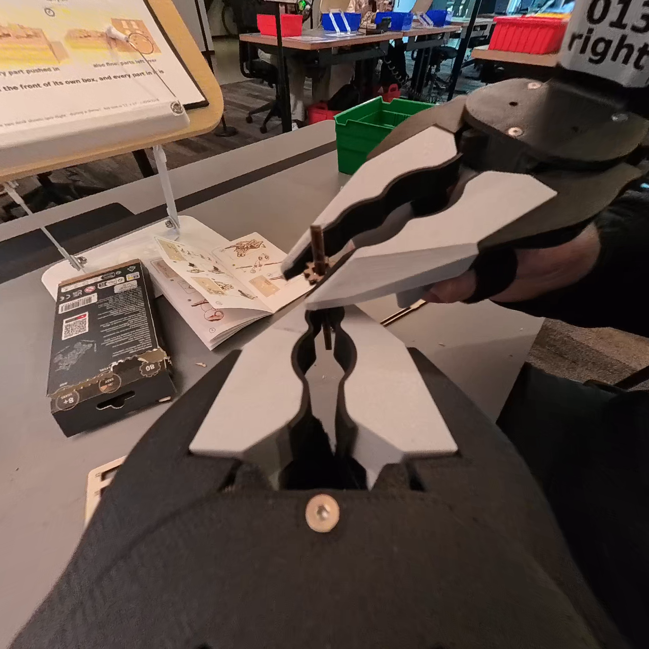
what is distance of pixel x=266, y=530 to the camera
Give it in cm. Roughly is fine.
Around 5 cm.
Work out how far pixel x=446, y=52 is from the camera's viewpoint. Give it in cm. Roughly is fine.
That's 343 cm.
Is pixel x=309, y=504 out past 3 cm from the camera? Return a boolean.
true
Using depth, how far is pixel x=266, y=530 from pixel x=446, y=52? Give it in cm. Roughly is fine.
About 508 cm, straight-line.
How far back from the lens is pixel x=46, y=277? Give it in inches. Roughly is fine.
The camera is 15 in from pixel x=46, y=277.
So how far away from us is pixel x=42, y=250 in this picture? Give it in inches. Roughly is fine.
It's 16 in away.
